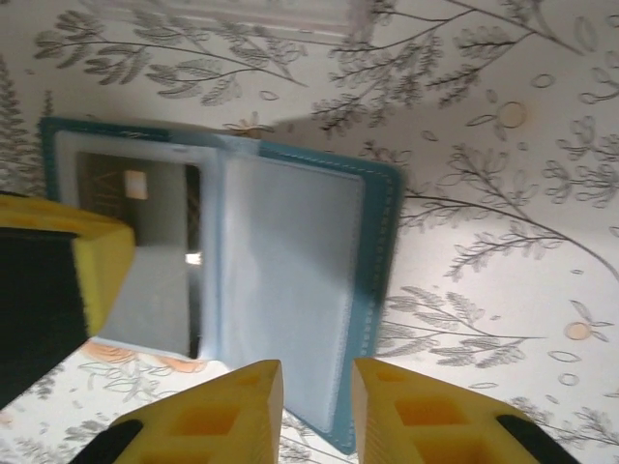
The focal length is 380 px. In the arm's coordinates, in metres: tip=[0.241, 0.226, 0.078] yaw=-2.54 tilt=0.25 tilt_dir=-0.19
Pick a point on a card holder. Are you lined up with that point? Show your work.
Card holder: pixel (286, 265)
Where the gripper would land: (336, 300)
Error right in the picture ≈ -0.020 m
Error up in the picture ≈ 0.010 m
Picture right, in the arm's axes = (cos(yaw), sin(yaw)) = (cos(-2.54), sin(-2.54)) = (-0.824, -0.566)
Picture up, in the arm's axes = (-sin(yaw), cos(yaw)) = (0.566, -0.824)
Move = error right * picture right + error up * picture up = -0.020 * (-0.824, -0.566) + 0.010 * (0.566, -0.824) = (0.022, 0.003) m
New position = tip + move = (0.241, 0.226) + (0.022, 0.003) = (0.263, 0.229) m
Length of the move = sqrt(0.022^2 + 0.003^2) = 0.022 m
Lined up (within 0.02 m)? 0.022 >= 0.02, so no
